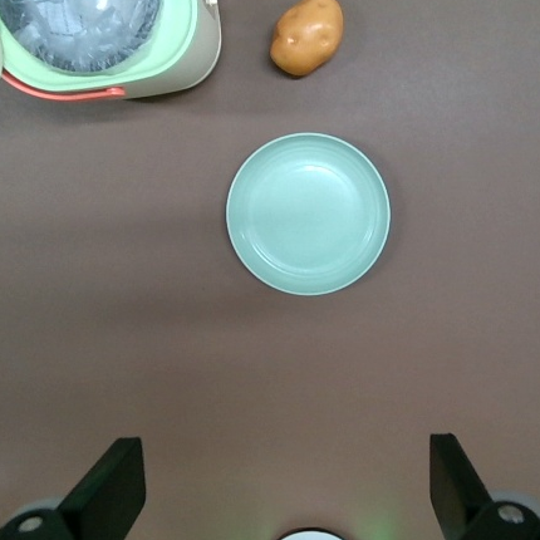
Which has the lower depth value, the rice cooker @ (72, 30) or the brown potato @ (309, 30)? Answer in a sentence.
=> The rice cooker is nearer the lens.
